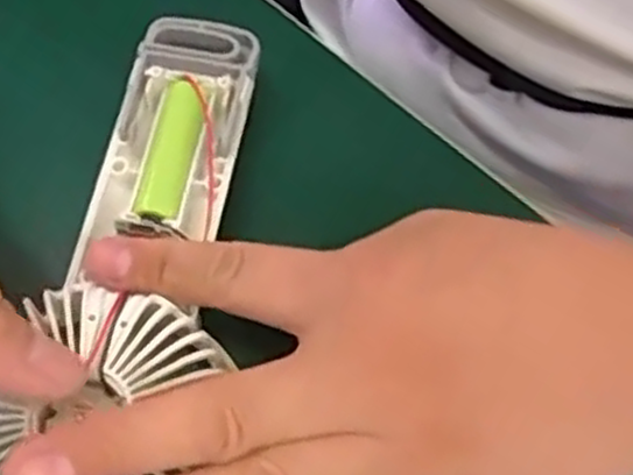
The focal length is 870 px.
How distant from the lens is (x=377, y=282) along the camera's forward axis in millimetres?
220

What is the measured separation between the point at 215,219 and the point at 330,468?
0.09 m

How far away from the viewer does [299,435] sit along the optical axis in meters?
0.21

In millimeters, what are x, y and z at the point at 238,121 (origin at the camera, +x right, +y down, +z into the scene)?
(-26, -37, 280)

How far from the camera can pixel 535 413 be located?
21.7cm

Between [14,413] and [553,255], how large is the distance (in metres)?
0.15

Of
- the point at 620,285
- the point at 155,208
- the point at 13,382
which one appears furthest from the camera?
the point at 155,208

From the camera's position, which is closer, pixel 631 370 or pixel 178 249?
pixel 631 370

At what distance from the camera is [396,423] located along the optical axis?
21.7 centimetres

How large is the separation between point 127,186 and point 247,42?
0.06 metres

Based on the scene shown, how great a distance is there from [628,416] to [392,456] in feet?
0.19

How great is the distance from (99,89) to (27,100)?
1.38 inches

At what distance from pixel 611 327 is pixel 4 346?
5.85 inches

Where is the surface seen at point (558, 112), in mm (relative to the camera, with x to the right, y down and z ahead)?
(99, -51, 367)

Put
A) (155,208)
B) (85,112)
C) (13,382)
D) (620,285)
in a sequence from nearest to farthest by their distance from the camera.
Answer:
(13,382)
(620,285)
(155,208)
(85,112)

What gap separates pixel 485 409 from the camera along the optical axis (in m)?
0.22

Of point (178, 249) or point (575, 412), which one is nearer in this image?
point (575, 412)

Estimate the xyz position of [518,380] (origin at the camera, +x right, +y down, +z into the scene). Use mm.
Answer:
(49, 35, 216)

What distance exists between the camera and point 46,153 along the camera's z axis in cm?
41.8

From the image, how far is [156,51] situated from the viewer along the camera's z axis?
286mm

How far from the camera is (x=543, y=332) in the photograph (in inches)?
8.64

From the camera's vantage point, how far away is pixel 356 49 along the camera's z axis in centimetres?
42.2

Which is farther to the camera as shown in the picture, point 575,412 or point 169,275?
point 169,275
